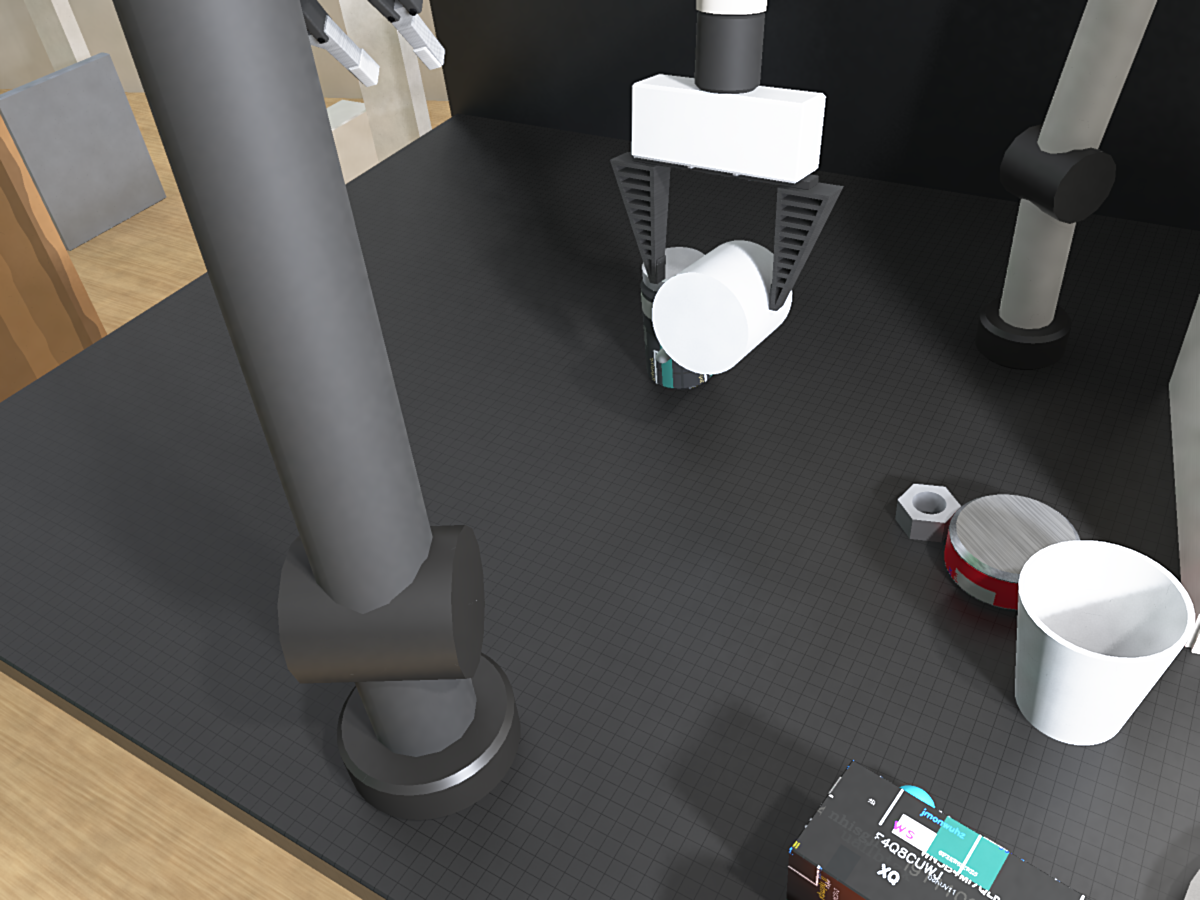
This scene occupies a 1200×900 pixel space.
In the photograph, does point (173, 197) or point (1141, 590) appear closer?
point (1141, 590)

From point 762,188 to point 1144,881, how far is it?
2.791 ft

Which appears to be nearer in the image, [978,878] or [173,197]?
[978,878]

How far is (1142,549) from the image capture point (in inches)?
28.05

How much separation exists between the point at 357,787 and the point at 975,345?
2.129 feet

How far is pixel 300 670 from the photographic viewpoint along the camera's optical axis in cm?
53.0

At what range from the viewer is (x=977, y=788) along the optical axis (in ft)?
1.92

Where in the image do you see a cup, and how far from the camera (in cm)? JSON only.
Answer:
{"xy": [1098, 619], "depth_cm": 61.8}

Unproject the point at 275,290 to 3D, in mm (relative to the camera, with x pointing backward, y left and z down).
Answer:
(-408, 132, -65)

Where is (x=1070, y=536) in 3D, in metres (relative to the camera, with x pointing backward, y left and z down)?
(-0.681, -0.319, 0.059)

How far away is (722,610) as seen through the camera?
27.76 inches

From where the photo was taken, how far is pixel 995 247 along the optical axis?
1.04 m

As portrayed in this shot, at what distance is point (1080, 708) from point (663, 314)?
14.48 inches

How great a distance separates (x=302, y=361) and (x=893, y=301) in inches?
27.48

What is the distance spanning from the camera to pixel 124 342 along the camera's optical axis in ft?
3.46

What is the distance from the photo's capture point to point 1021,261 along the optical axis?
0.83 meters

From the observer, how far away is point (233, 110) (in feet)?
1.20

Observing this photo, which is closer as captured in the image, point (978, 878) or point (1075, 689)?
point (978, 878)

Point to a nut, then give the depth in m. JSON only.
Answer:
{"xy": [928, 503], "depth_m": 0.755}
